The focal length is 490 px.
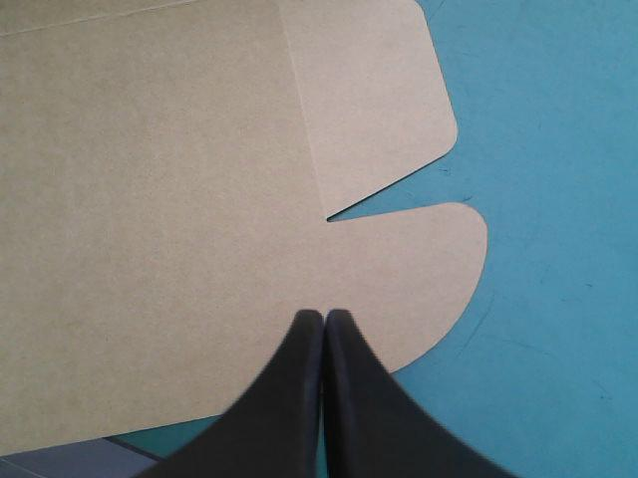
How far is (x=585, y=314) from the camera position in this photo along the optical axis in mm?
291

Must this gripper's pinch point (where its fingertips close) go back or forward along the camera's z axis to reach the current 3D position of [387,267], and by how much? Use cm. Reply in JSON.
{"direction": "forward", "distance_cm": 17.7}

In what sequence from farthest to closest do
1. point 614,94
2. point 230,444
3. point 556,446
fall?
point 614,94
point 556,446
point 230,444

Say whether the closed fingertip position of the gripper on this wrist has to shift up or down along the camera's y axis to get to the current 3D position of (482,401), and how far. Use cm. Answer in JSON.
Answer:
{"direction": "down", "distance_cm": 7.2}

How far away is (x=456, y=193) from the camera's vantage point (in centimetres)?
31.1

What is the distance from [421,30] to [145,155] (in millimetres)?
205

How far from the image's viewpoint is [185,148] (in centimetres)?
32.3

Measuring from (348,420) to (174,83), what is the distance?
1.006 ft

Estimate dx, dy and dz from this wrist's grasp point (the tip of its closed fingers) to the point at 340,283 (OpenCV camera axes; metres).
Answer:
(0.012, 0.009, 0.174)

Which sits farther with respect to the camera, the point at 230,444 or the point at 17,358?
the point at 17,358

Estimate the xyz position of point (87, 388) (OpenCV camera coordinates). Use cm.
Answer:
(-13.1, 9.9, 28.3)

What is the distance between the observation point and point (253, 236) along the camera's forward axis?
12.06 inches

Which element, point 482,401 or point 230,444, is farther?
point 482,401

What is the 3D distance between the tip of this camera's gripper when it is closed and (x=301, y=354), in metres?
0.029

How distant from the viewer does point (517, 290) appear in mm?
295

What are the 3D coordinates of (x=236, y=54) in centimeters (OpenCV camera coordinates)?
(-5.6, -11.2, 34.1)

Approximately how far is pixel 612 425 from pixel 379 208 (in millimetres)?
177

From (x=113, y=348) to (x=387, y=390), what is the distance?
0.248 m

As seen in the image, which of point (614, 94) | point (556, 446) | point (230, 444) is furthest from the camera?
point (614, 94)

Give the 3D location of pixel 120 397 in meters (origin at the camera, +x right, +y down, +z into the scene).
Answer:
(-0.112, 0.103, 0.281)

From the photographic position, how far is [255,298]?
0.295 meters

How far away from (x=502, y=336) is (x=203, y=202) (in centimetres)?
19.8

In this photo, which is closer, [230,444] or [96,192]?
[230,444]

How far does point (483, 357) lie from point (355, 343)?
212 mm

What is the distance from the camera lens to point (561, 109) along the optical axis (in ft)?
1.069

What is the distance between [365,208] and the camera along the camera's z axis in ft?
1.018

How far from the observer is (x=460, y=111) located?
12.87 inches
